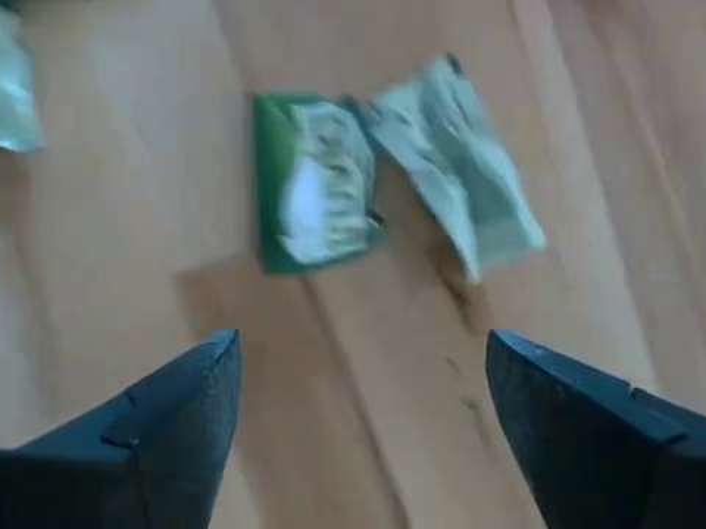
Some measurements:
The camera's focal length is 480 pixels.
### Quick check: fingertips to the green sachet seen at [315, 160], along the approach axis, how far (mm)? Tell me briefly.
42 mm forward.

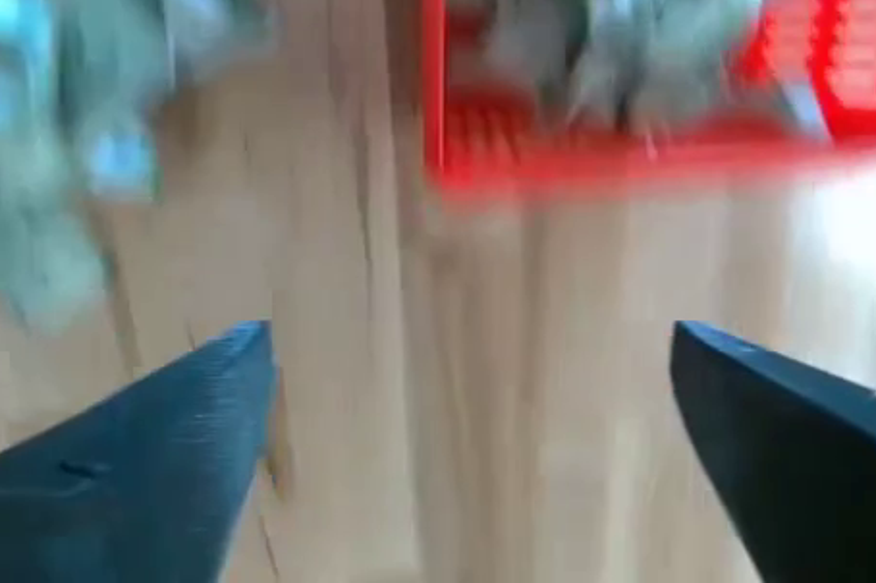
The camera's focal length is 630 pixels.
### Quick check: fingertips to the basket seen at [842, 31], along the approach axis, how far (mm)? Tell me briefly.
119 mm forward.

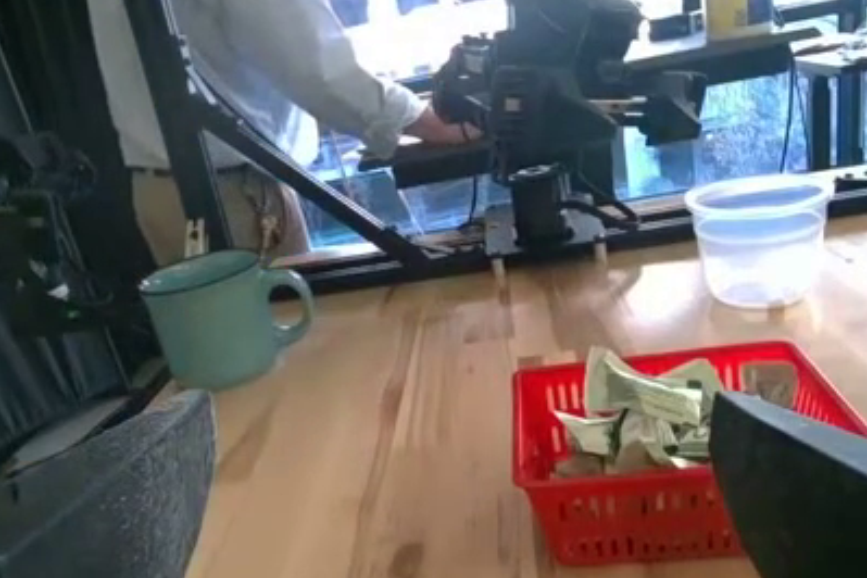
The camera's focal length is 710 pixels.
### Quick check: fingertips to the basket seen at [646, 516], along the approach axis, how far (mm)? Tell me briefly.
166 mm forward.

